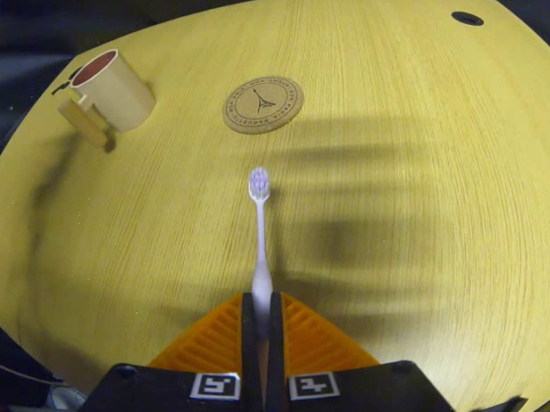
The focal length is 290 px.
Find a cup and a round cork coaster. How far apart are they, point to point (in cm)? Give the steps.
Cup: pixel (108, 85), depth ≈ 30.1 cm
Round cork coaster: pixel (262, 105), depth ≈ 30.4 cm
Offset in the image plane ≈ 18.8 cm
Depth offset = 30.4 - 30.1 = 0.3 cm
Straight-line distance = √(offset in the image plane² + depth offset²) = √(18.8² + 0.3²) = 18.8 cm
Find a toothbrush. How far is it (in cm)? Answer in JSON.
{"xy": [259, 178], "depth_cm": 19.6}
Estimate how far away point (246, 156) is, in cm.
27.7
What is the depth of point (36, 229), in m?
0.323
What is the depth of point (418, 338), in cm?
14.5
